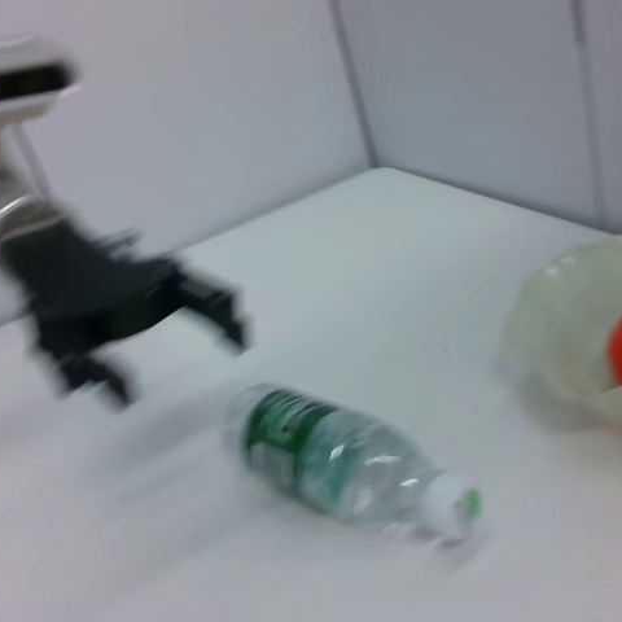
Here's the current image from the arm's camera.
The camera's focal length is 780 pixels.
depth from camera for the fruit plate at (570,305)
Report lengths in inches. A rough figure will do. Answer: 22 inches
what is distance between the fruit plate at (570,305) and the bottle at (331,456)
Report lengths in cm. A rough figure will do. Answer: 22 centimetres
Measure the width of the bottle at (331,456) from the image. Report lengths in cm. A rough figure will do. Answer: 6 centimetres
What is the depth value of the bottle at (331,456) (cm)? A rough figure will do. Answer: 45 centimetres
